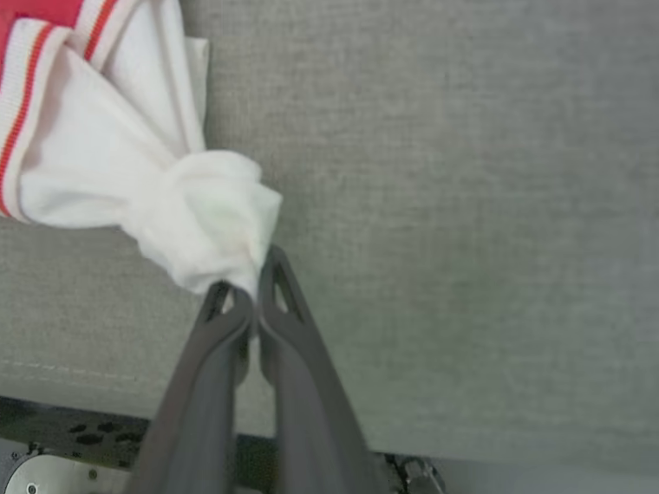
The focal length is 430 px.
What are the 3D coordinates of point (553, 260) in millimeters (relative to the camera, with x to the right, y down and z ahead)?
(58, 3, 123)

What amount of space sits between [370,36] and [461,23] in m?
0.023

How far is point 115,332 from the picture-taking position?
0.133m

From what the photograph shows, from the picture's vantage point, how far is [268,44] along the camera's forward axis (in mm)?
117

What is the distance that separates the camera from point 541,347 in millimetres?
127

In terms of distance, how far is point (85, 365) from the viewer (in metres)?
0.135

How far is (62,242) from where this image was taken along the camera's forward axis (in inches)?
5.08

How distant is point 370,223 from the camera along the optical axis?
0.122 metres

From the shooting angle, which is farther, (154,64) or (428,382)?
(428,382)

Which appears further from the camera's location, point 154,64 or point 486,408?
point 486,408

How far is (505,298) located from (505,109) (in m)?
0.050

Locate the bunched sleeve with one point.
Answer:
(206, 221)

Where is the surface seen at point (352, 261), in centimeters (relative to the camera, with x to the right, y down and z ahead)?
(0.6, 0.4, 12.4)

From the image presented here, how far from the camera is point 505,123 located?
118mm

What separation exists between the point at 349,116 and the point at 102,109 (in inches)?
2.68

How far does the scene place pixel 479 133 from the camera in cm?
11.9

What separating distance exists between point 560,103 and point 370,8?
0.055m
